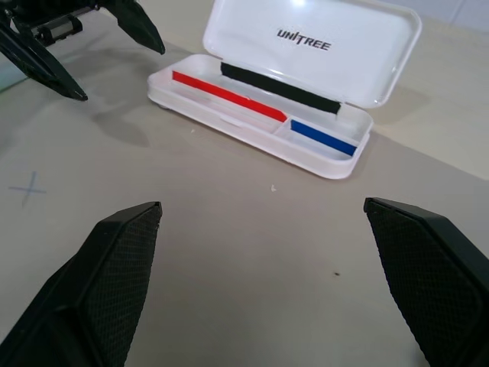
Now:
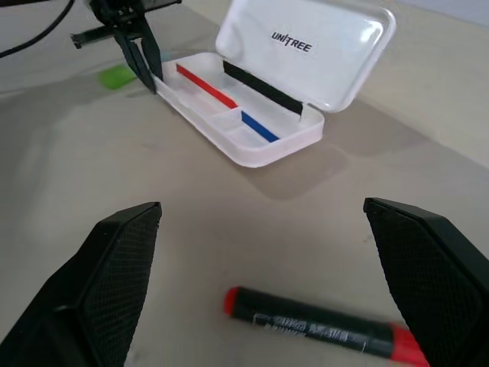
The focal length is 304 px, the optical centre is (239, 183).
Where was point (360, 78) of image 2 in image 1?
moved
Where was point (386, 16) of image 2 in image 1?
moved
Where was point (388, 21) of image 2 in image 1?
moved
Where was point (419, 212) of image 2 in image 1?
on the gripper
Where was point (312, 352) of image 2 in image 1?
out of view
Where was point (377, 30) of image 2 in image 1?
moved
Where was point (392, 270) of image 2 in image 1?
on the gripper
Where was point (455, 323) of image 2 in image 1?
on the gripper
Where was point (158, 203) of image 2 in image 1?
on the gripper
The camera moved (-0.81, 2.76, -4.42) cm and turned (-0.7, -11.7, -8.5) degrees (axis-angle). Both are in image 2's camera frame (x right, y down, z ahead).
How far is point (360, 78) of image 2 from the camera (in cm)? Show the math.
Same point in image 1: it moved, so can't triangulate
Depth by eye ≈ 24.0 cm
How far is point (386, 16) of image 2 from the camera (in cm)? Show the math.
Same point in image 1: it moved, so can't triangulate
Depth by eye ≈ 22.8 cm
